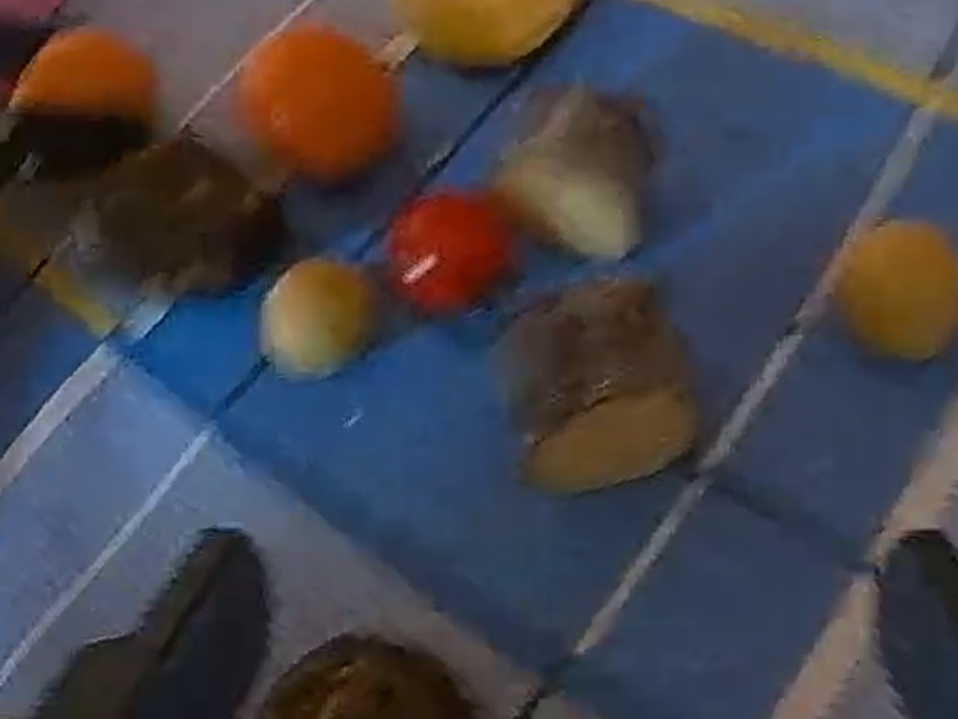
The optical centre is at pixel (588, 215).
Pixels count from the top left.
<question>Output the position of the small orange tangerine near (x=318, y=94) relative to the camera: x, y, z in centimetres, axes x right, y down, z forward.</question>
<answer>(-5.7, -3.8, 22.9)</answer>
